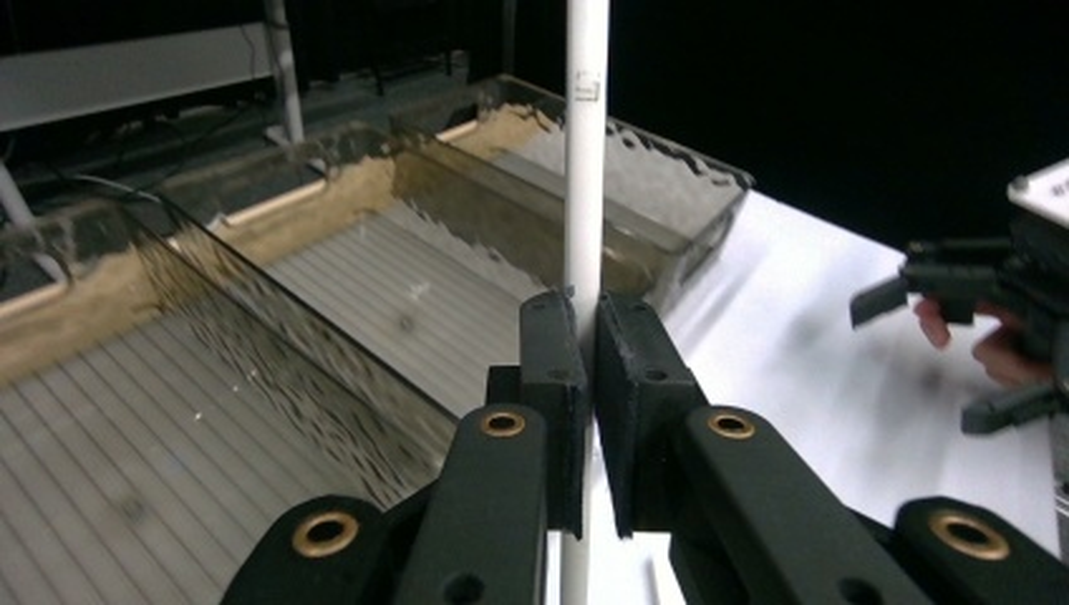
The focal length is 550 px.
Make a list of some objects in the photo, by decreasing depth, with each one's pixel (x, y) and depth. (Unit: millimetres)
1. clear plastic bin: [671, 207]; 493 mm
2. clear plastic bin: [349, 220]; 442 mm
3. clear plastic bin: [165, 404]; 294 mm

